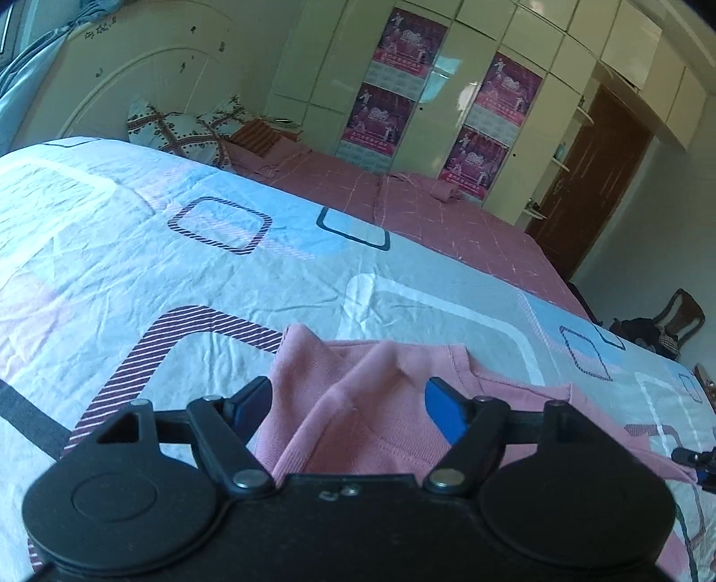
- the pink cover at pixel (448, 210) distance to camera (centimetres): 155.2
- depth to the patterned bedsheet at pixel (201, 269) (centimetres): 29.3
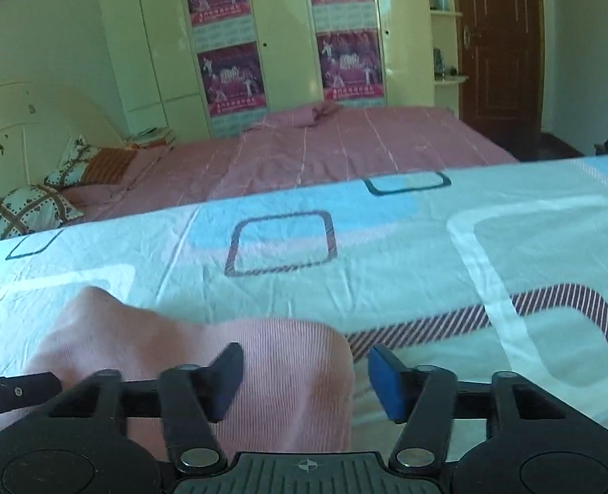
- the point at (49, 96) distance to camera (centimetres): 141.5
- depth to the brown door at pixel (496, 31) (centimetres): 229.0
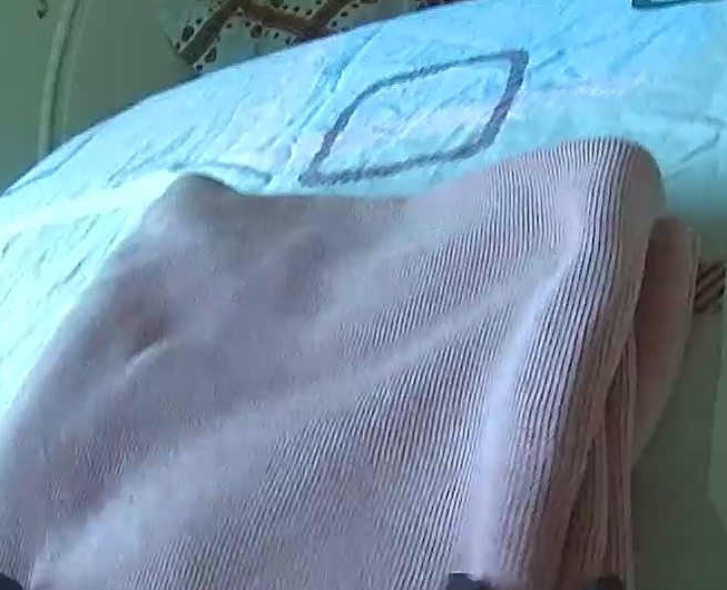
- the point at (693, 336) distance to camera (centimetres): 22.9
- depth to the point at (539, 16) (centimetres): 45.0
